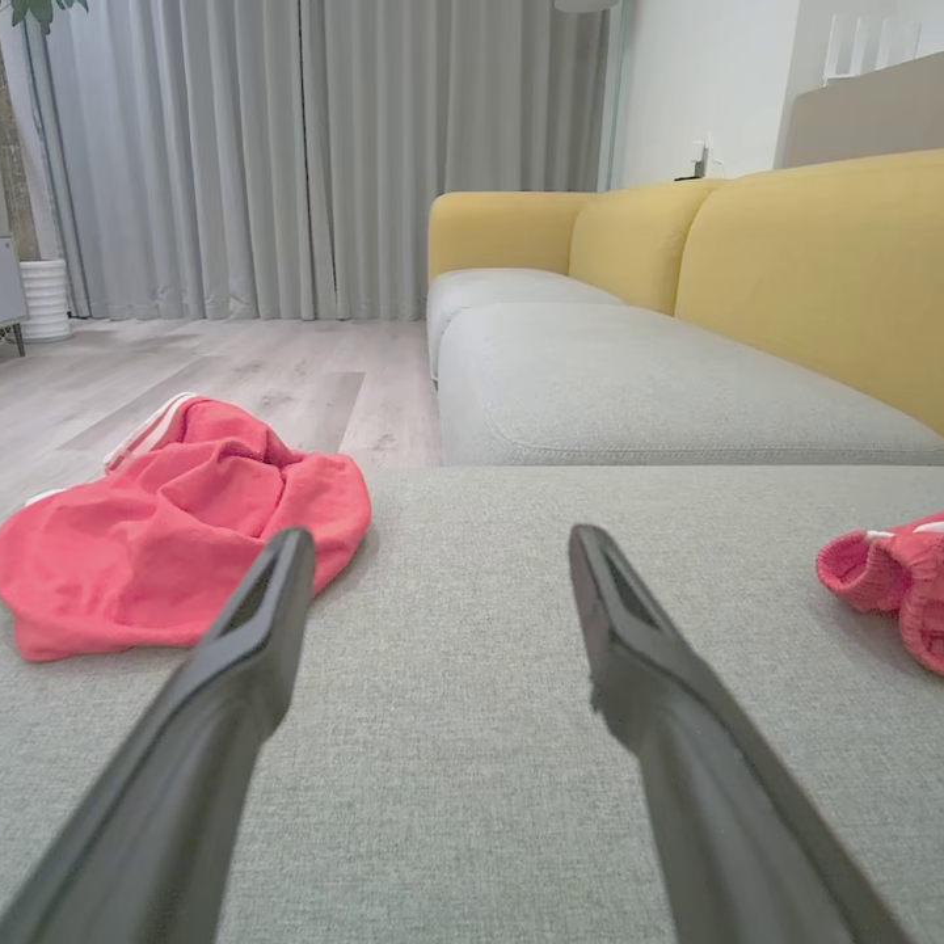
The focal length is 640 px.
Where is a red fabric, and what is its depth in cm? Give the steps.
Position in the image: (122, 555)
Opposite edges: (4, 599), (346, 458)
Apparent size = √((346 − 4)² + (599 − 458)²) = 370 px
Real size ≈ 19.2 cm
Depth = focal length × real size / apparent size = 640 × 19.2 / 370 = 33.2 cm
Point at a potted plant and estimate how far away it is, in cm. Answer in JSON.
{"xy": [47, 325], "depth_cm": 298.2}
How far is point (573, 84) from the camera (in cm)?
335.7
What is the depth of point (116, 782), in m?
0.062
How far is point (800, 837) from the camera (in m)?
0.055
